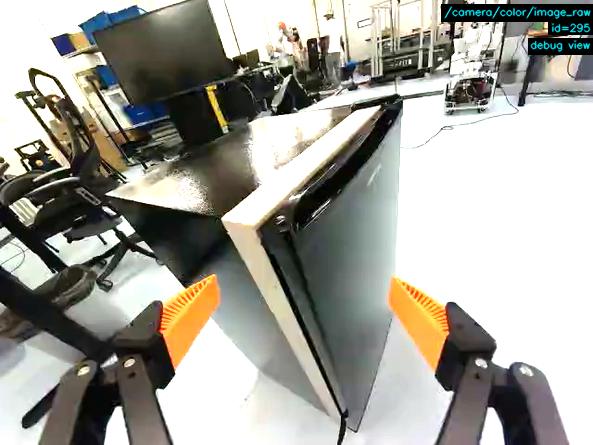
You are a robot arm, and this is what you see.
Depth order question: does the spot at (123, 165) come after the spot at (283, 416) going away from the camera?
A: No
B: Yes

B

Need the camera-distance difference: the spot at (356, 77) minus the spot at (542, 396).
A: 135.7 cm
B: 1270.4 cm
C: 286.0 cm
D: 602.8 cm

D

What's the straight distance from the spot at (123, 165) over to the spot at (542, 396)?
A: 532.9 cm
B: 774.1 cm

A

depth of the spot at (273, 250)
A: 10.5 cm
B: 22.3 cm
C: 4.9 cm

B

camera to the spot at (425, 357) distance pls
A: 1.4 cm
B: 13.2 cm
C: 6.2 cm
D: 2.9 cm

B

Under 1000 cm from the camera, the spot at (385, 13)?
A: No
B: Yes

B

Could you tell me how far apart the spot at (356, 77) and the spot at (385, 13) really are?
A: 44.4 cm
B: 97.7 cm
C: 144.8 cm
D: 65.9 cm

C

